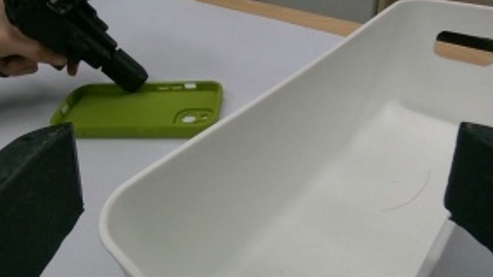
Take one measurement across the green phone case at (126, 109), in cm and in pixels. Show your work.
Real size ≈ 15.6 cm
Edge pixels: (57, 109), (219, 109)
Apparent size = 219 − 57 = 162 px
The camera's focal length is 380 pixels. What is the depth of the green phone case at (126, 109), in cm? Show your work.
Distance from the camera = focal length × real size ÷ apparent size = 380 × 15.6 ÷ 162 = 36.6 cm
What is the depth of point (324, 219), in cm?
23.1
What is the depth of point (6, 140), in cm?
33.3
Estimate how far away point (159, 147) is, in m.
0.307
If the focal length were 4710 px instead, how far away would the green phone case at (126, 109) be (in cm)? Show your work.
Distance from the camera = focal length × real size ÷ apparent size = 4710 × 15.6 ÷ 162 = 453.6 cm
